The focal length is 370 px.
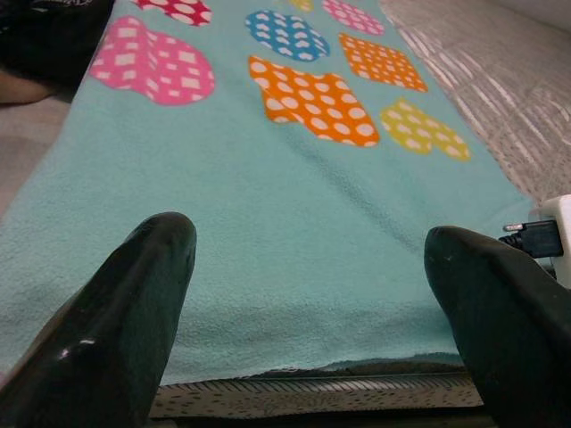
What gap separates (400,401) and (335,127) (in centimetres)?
28.7

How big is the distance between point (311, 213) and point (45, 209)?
18.1 centimetres

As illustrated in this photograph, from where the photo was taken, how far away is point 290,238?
0.268 meters

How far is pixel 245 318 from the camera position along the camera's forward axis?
0.221 metres

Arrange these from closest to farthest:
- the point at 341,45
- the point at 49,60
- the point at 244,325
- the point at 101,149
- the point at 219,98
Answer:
the point at 244,325 → the point at 101,149 → the point at 219,98 → the point at 341,45 → the point at 49,60

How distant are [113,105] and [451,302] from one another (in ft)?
0.973

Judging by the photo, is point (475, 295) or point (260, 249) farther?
point (260, 249)

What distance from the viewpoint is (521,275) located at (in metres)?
0.068

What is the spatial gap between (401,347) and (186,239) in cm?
21.6

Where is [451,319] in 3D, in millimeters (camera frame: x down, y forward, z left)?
(26, 89, -40)

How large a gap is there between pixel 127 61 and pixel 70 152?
0.437 ft

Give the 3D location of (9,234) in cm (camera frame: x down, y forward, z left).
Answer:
(1.1, 20.2, 15.7)

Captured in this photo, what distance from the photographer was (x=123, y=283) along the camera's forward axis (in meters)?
0.065

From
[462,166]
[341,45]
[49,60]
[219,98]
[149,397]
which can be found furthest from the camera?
[49,60]

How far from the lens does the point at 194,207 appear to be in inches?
10.03

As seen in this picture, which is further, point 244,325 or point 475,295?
point 244,325

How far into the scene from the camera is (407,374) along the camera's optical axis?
0.995 ft

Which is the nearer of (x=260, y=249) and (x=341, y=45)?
(x=260, y=249)

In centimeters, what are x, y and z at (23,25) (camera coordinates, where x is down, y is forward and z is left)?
(-42.7, 81.7, 60.0)

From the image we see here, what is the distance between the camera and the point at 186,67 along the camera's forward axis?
0.373 m

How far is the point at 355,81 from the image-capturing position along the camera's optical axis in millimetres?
493

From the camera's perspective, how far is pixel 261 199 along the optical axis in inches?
11.17

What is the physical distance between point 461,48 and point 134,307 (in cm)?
93.4
